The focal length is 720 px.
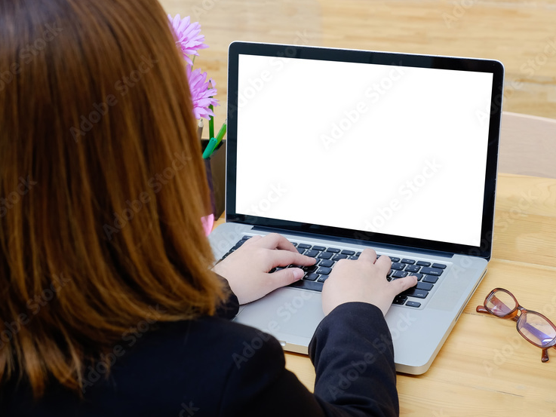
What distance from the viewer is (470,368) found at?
2.65 feet

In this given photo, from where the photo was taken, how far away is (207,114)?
0.97m

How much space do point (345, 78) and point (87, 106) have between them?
23.5 inches

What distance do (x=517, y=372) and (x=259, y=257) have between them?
0.36m

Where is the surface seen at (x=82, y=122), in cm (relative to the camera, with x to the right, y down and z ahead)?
(-13, -6, 49)

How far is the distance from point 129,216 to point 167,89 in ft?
0.32

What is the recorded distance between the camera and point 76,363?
514mm

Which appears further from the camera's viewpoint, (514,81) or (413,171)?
(514,81)

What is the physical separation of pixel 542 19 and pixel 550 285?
2424 mm

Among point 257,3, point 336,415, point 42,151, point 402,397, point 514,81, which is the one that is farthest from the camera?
point 257,3

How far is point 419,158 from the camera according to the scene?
39.6 inches

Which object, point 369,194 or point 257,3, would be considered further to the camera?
point 257,3

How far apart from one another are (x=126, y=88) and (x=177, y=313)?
0.56ft

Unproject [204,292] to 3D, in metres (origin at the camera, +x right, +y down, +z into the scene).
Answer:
(-0.06, 0.07, 0.58)

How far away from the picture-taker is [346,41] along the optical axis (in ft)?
11.3

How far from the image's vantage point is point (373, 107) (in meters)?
1.02

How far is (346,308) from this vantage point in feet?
2.66

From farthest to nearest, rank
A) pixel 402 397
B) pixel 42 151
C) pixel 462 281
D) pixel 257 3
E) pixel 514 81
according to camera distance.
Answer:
1. pixel 257 3
2. pixel 514 81
3. pixel 462 281
4. pixel 402 397
5. pixel 42 151

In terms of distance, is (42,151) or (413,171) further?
(413,171)

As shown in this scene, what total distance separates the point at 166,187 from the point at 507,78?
8.97 ft

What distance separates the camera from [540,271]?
986 millimetres

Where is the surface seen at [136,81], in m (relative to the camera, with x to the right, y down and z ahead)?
(-0.10, -0.09, 0.52)

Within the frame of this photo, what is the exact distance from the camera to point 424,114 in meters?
0.99
